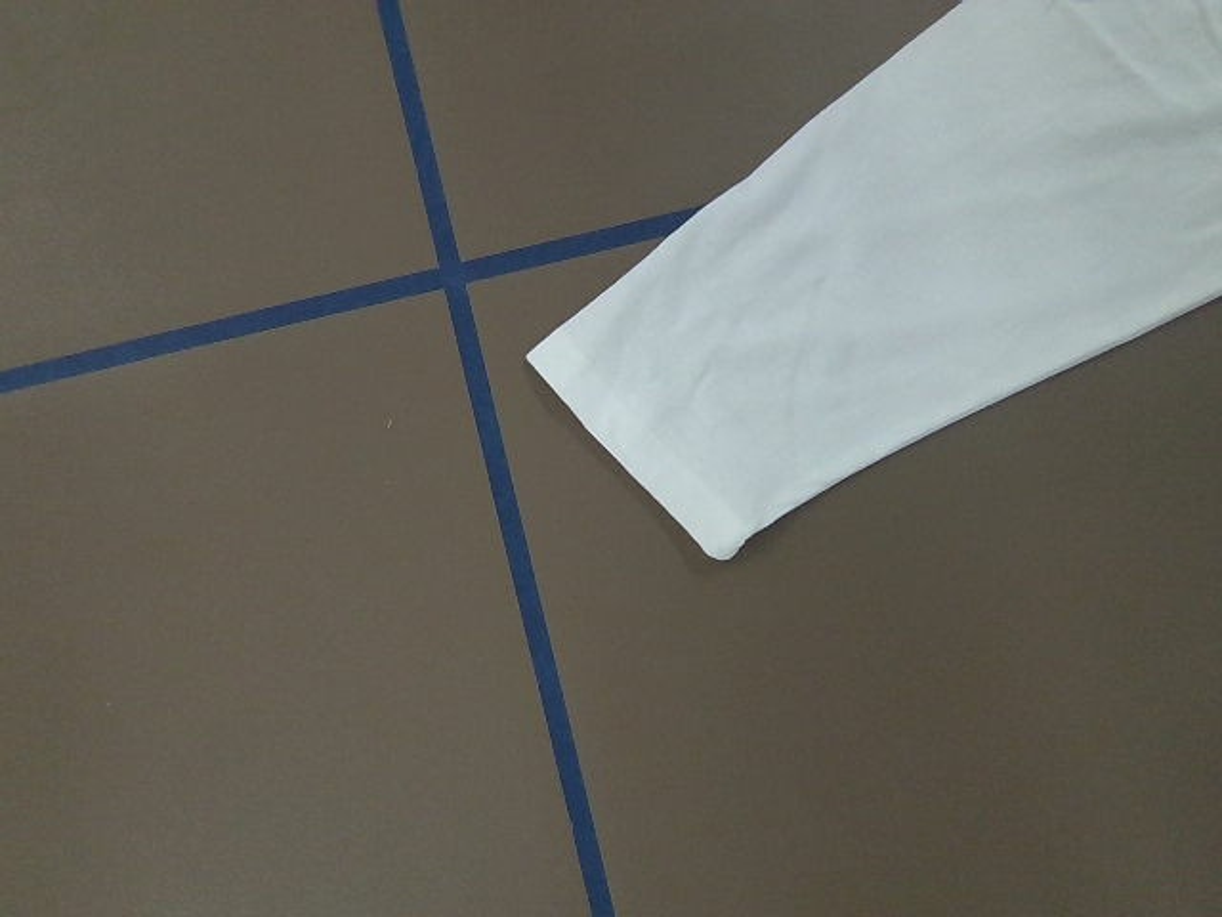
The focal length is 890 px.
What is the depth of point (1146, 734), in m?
0.395
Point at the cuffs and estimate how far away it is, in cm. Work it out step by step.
Location: (650, 449)
Opposite edges: (545, 340), (738, 549)
Size in the image = √((738 − 545)² + (549 − 340)²) = 284 px
Real size ≈ 12.7 cm
Distance = focal length × real size / size in the image = 890 × 12.7 / 284 = 39.8 cm
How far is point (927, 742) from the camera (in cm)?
39.4
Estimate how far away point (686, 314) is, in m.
0.399
